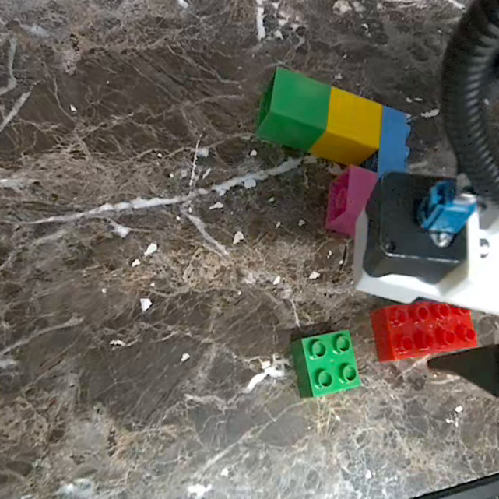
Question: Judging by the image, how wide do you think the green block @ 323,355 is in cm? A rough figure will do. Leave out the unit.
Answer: 4

